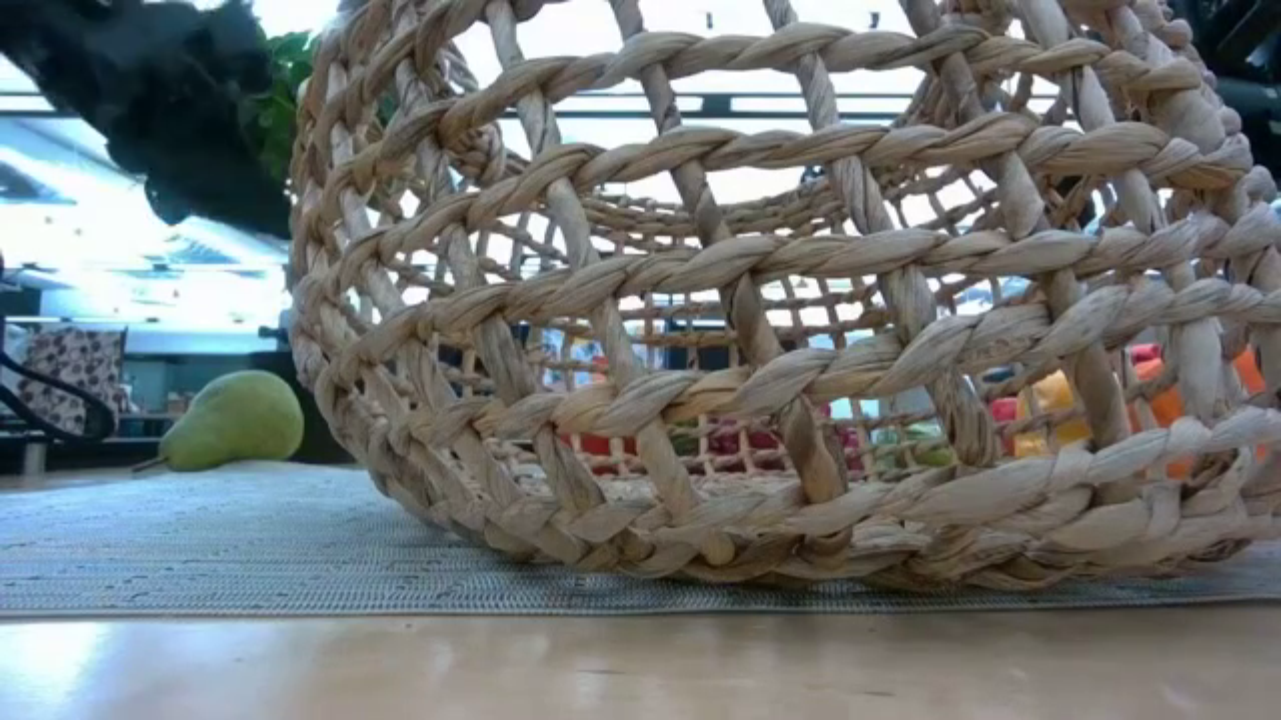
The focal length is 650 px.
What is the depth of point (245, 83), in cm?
42.6
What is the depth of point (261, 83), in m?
0.43
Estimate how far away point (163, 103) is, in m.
0.34
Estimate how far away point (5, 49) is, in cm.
35.2
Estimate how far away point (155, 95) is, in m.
0.35
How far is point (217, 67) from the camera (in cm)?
39.7
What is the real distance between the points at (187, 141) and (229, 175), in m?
0.03
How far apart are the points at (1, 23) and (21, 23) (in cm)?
1.1
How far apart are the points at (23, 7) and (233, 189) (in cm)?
12.9
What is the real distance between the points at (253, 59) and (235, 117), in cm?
6.1
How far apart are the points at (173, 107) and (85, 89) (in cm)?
5.4
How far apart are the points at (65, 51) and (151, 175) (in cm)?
7.5
